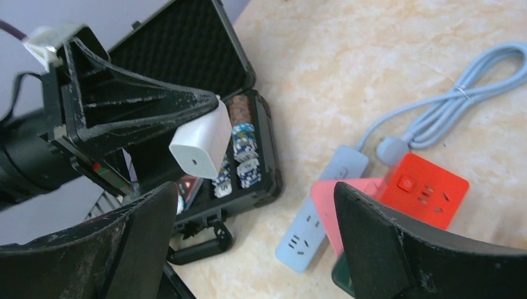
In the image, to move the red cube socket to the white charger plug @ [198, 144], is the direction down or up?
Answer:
up
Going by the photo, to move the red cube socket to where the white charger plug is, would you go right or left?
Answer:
left
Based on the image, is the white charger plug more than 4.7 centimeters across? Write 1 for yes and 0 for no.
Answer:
0
